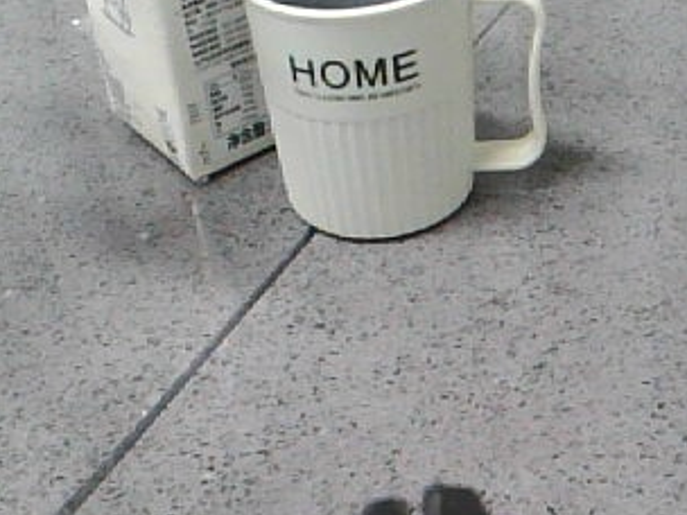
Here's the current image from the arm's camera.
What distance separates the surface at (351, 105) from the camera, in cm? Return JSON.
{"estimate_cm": 38.3}

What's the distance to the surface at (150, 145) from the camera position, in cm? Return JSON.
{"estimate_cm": 49.8}

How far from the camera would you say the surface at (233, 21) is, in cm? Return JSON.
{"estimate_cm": 43.4}

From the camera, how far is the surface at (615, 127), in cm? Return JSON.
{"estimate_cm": 46.6}

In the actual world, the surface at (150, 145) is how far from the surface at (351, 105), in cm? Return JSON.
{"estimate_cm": 14.4}

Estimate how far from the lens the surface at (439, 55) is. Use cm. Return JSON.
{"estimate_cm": 38.1}

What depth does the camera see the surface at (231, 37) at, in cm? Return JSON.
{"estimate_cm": 43.6}

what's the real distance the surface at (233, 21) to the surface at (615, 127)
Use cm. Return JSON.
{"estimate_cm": 16.4}

